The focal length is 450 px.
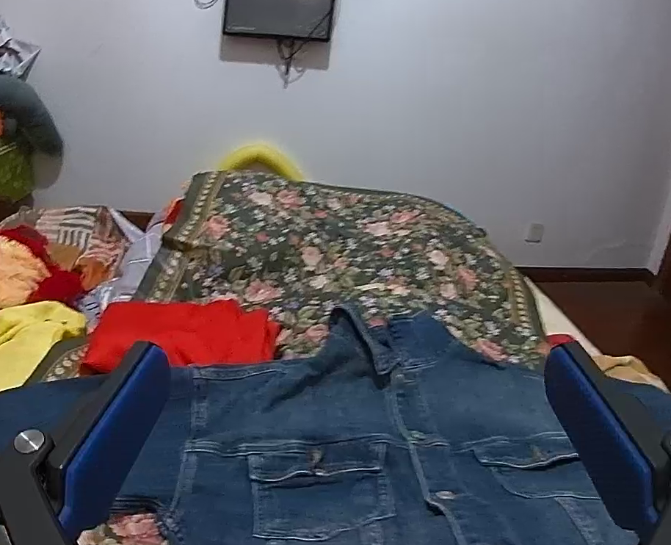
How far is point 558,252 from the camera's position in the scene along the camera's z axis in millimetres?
1983

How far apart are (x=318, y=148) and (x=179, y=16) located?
741mm

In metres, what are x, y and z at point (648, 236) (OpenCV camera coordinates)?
(1.687, -0.149, 2.007)

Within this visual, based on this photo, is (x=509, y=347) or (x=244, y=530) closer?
(x=244, y=530)

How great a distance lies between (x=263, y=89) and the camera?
1.54 meters

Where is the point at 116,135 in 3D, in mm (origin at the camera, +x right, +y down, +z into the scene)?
(-868, -512, 1560)

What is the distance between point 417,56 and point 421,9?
7.26 inches

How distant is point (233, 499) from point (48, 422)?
0.21 m

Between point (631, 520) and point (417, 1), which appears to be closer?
point (631, 520)

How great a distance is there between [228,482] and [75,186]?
1.68 meters

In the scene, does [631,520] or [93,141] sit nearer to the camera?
[631,520]

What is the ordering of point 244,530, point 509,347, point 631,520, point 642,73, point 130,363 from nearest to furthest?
point 631,520
point 130,363
point 244,530
point 509,347
point 642,73

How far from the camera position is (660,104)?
5.464 feet

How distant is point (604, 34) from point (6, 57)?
8.090 feet

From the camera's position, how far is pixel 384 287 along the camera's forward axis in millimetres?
713

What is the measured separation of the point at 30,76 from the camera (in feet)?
4.57

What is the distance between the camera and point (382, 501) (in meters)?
0.34

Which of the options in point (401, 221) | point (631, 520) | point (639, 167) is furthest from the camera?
point (639, 167)

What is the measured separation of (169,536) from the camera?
31.4 centimetres

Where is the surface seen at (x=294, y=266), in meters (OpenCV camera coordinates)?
(-0.078, -0.010, 0.843)

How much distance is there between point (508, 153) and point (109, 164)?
5.386 ft

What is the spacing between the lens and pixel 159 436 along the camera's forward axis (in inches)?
16.18

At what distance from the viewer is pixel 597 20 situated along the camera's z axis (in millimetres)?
1473
